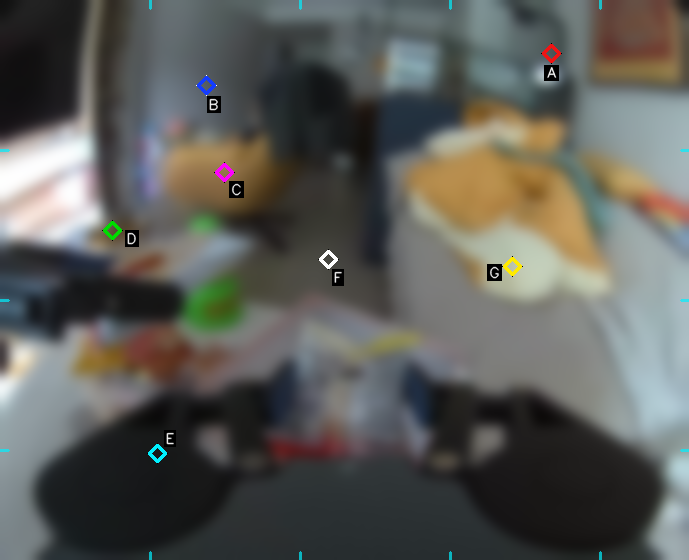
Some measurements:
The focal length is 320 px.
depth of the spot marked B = 289 centimeters
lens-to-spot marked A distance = 123 centimeters
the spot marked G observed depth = 67 centimeters
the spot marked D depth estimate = 35 centimeters
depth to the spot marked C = 138 centimeters
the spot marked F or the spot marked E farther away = The spot marked F
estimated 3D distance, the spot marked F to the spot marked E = 171 centimeters
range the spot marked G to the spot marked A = 170 centimeters
